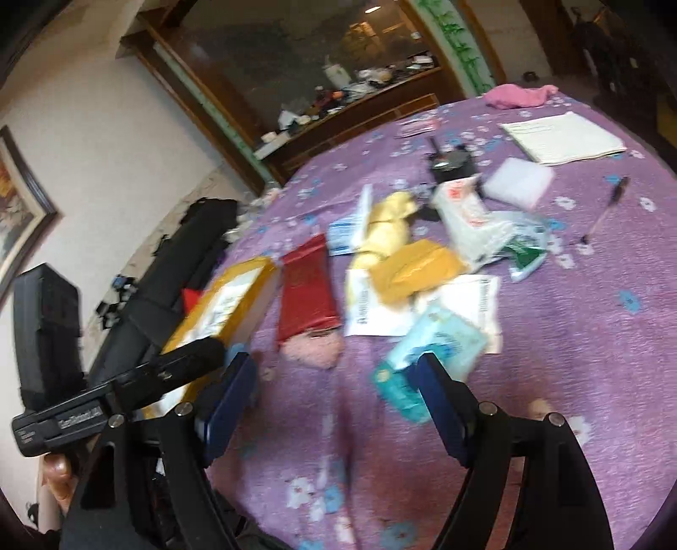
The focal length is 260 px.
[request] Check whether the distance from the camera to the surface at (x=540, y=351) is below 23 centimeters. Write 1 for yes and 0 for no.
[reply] 1
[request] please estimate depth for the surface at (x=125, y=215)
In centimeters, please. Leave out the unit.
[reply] 114.2
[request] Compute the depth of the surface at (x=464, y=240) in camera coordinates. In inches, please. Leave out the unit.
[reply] 7.7
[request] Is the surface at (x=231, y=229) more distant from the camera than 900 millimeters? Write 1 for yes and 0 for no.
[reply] 1
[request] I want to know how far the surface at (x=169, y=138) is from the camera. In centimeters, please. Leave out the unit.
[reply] 135.0
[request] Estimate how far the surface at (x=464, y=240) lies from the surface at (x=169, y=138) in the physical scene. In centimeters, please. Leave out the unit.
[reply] 200.6
